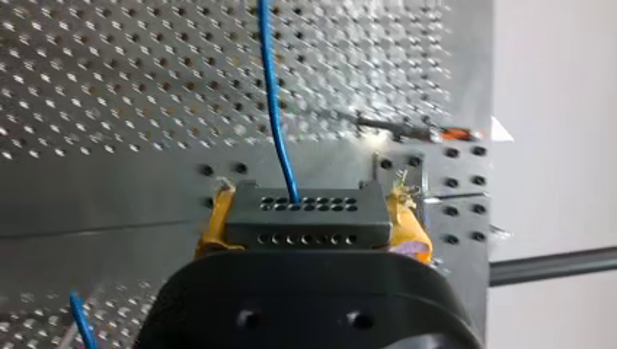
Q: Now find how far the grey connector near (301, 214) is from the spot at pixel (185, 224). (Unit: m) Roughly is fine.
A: around 0.32 m
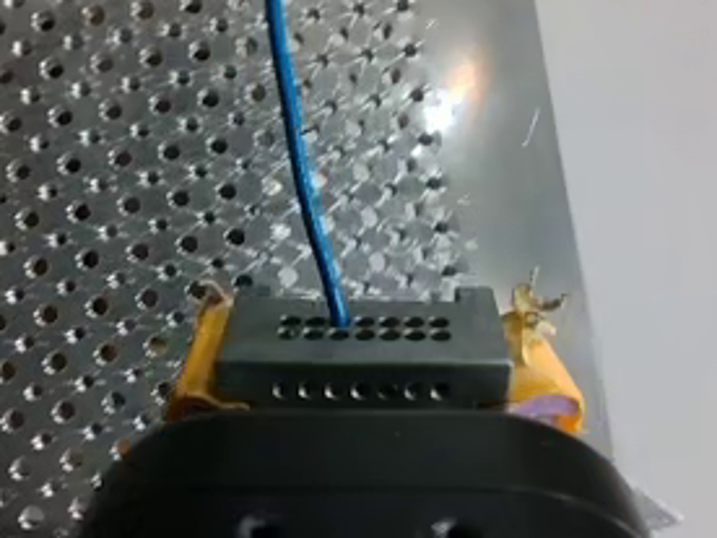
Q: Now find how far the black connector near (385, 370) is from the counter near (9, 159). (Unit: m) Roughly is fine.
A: around 0.27 m
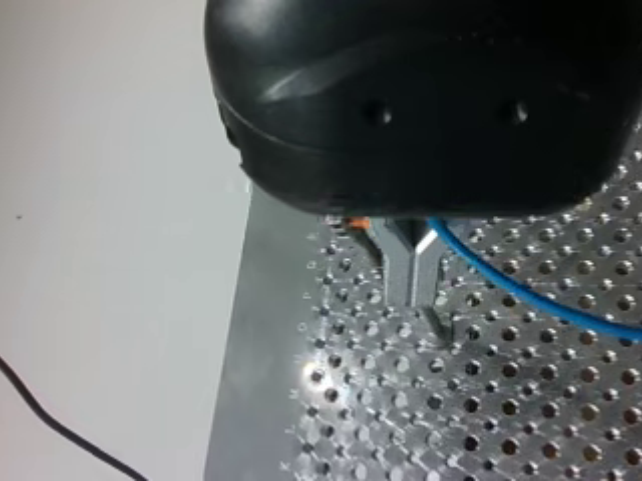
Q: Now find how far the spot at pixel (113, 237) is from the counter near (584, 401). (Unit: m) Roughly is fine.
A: around 0.33 m
